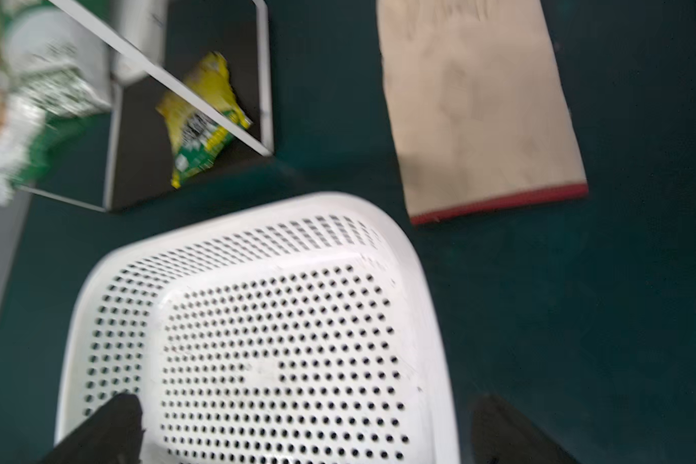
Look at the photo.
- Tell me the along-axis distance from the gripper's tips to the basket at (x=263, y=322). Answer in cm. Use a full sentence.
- The forward offset of the basket at (x=263, y=322) from the gripper's fingertips along the tool axis is 20.2cm.
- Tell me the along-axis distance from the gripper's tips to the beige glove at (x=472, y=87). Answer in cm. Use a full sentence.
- The forward offset of the beige glove at (x=472, y=87) from the gripper's fingertips along the tool axis is 24.8cm.
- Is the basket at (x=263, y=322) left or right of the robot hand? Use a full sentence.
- The lateral correction needed for the basket at (x=263, y=322) is to the left.
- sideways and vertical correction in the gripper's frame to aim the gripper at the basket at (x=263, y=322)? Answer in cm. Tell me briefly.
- Move 3.7cm left and 15.0cm down.
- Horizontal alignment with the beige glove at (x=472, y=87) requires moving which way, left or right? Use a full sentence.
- To center on the beige glove at (x=472, y=87), the arm must translate right.
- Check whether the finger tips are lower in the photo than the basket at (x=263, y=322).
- Yes.
